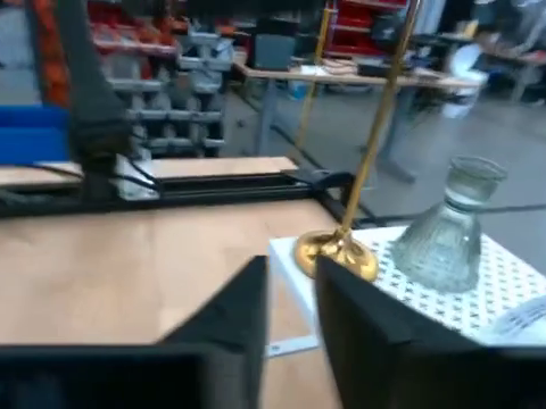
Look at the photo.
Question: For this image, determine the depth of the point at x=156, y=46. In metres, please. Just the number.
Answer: 1.947

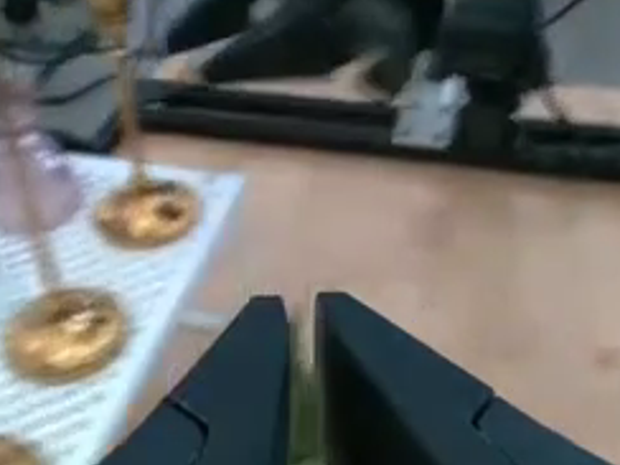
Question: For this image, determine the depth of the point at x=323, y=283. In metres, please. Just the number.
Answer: 0.670

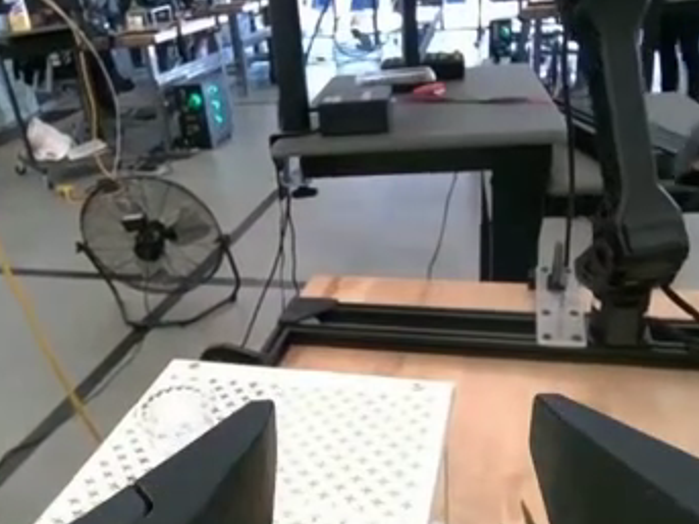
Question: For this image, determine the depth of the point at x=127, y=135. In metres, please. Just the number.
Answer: 4.670

